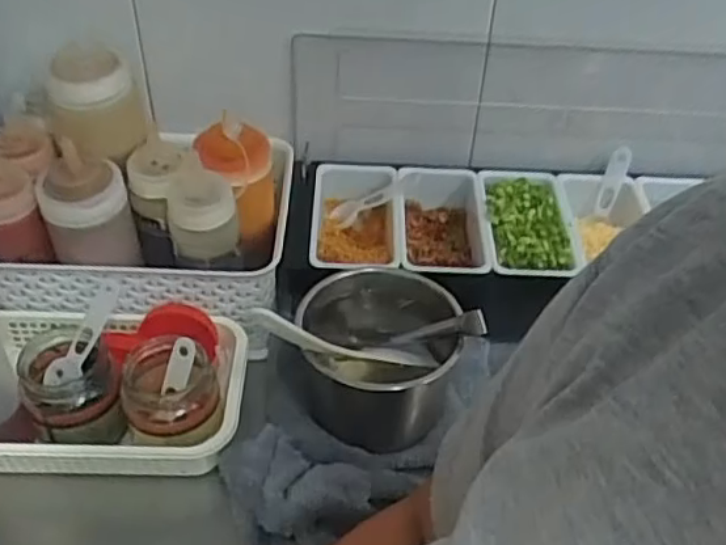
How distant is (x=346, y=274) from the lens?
0.588 m

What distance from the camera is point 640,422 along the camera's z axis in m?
0.220

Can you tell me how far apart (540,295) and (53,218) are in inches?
15.16

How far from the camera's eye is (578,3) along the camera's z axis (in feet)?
1.975

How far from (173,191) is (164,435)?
6.90 inches

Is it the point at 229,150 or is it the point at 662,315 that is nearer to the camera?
the point at 662,315

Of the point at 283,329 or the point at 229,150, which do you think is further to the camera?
the point at 229,150

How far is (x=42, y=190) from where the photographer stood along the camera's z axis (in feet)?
1.785

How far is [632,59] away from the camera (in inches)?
25.37

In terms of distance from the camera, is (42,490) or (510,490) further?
(42,490)

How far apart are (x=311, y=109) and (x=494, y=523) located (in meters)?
0.571

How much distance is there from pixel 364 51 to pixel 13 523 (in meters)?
0.468

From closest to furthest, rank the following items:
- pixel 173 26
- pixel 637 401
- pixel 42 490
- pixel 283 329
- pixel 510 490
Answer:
pixel 637 401 → pixel 510 490 → pixel 283 329 → pixel 42 490 → pixel 173 26

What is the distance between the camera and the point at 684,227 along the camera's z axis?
0.253 metres

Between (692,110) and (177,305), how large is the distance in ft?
1.605

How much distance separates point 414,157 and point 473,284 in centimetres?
17.8

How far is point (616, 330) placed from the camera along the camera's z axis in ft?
0.817

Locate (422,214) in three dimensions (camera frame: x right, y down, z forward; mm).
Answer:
(57, -56, 714)

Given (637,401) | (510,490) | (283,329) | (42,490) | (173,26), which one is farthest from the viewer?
(173,26)

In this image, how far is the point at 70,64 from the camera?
22.12 inches

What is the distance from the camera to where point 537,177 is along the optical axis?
0.712 meters

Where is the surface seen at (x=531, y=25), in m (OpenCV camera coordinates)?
(0.139, -0.204, 0.617)

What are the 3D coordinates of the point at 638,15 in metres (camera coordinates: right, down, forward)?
(0.228, -0.213, 0.618)
